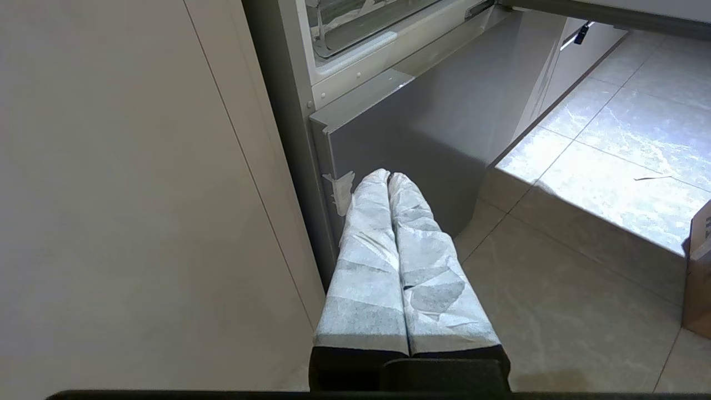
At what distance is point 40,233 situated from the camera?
1.414 feet

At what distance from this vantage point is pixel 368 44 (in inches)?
24.64

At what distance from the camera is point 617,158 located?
5.074 feet

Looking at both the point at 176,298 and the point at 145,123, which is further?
the point at 176,298

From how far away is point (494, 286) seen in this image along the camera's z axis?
3.863ft

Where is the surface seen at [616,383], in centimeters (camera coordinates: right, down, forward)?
(72.8, 50.3, 100.3)

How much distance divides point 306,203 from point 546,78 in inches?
43.97

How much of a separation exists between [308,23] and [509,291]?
1016mm

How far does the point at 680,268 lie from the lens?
1.22 m

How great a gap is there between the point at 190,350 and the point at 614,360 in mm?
1144

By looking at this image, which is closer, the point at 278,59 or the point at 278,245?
the point at 278,59

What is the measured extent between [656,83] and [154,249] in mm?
2409

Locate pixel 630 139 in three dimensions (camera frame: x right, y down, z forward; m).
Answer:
(1.236, -0.290, 1.620)

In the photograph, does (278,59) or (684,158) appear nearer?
(278,59)

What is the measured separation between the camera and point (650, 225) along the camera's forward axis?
4.374ft

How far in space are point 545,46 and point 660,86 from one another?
1238 millimetres

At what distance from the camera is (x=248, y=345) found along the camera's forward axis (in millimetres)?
866

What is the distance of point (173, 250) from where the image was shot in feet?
1.90

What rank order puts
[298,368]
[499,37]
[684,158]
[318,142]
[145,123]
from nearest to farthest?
[145,123], [318,142], [499,37], [298,368], [684,158]

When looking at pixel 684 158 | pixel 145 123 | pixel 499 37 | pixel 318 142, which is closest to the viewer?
pixel 145 123

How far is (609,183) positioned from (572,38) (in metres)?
0.59

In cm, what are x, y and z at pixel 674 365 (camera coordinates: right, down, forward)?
(91.8, 46.6, 103.8)

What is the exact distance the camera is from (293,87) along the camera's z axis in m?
0.57
